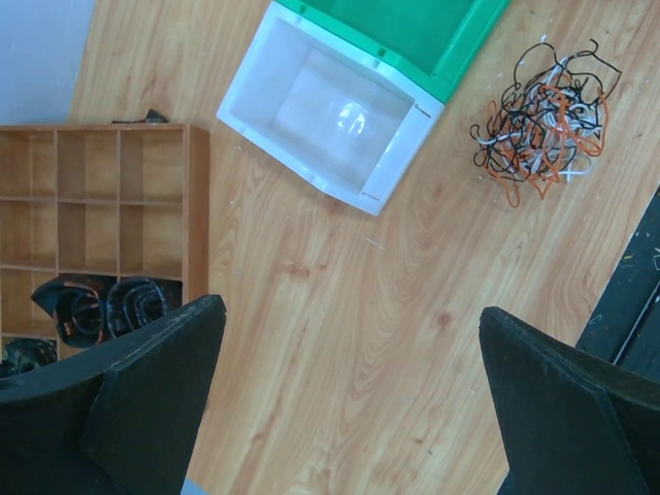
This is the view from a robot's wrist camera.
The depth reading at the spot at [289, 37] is 17.4 inches.
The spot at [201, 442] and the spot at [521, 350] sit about 21.9 inches from each other.
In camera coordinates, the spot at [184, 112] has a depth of 22.1 inches.
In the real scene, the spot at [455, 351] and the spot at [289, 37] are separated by 13.8 inches, point to point.
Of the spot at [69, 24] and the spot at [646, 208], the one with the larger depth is the spot at [69, 24].
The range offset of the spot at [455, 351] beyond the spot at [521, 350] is 12.9 inches.
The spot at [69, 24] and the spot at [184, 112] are 8.2 inches apart.
